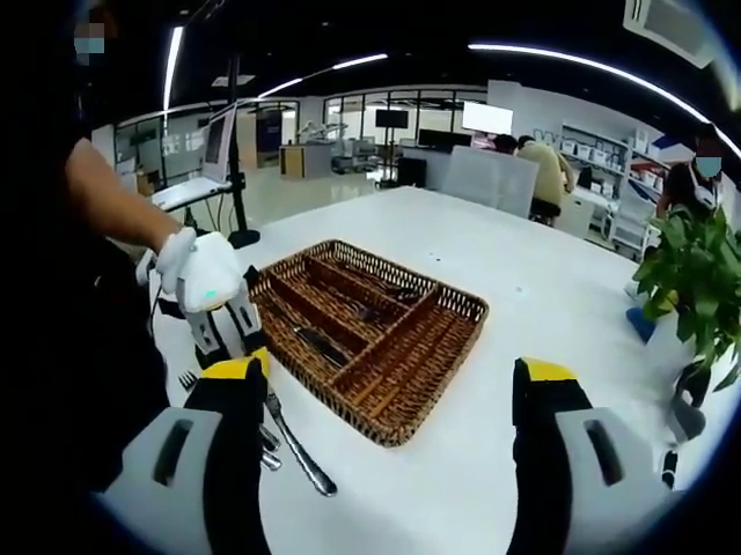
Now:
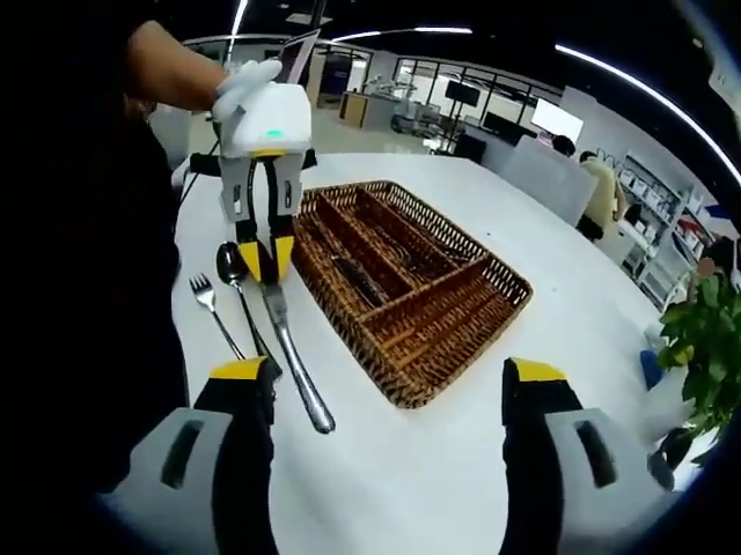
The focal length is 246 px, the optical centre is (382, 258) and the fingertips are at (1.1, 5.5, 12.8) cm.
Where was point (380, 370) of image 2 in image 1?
[357, 422]
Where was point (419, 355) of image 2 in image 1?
[393, 398]
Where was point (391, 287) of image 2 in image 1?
[352, 344]
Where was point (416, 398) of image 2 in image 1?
[394, 437]
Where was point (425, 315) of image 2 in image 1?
[390, 360]
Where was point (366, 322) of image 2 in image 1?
[335, 383]
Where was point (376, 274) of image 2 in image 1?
[337, 335]
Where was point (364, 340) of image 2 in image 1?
[336, 400]
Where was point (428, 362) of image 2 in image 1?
[403, 401]
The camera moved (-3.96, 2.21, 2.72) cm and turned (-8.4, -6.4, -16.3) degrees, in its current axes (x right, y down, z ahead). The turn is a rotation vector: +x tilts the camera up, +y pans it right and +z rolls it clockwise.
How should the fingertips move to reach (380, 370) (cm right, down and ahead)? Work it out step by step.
Same point in image 1: (357, 422)
Lens distortion: too large to triangulate
Depth ~ 20.7 cm
Right of the camera ~ -0.2 cm
Down from the camera ~ 10.2 cm
Offset = (right, down, depth) - fingertips = (-0.2, 10.2, 20.7) - (1.1, 5.5, 12.8) = (-1.3, 4.7, 7.9) cm
If I closed now, would that point be between the fingertips? no
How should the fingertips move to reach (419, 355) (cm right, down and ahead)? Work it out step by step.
Same point in image 1: (393, 398)
Lens distortion: too large to triangulate
Depth ~ 24.9 cm
Right of the camera ~ 4.0 cm
Down from the camera ~ 10.5 cm
Offset = (right, down, depth) - fingertips = (4.0, 10.5, 24.9) - (1.1, 5.5, 12.8) = (2.9, 5.0, 12.1) cm
If I closed now, would that point be between the fingertips? no
